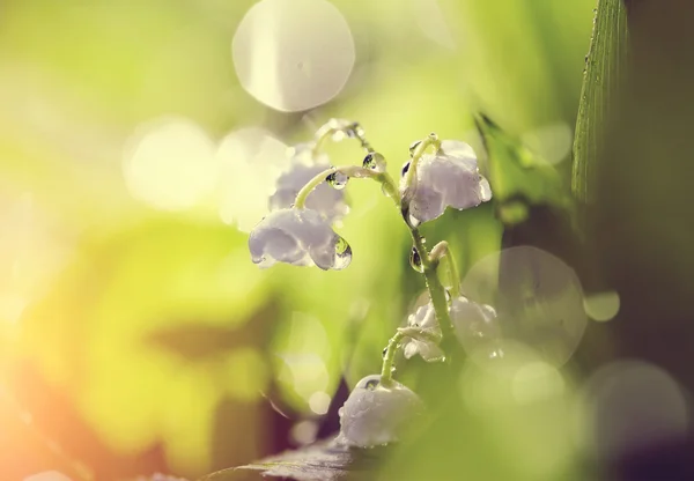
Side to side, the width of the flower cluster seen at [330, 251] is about 19 mm.
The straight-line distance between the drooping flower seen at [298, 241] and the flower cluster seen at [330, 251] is 3 mm.
